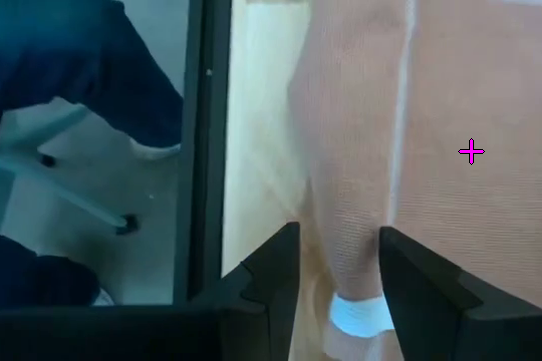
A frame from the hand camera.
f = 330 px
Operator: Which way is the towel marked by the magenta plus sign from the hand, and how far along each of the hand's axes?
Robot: 5.8 cm right, 2.0 cm up, 3.8 cm forward.
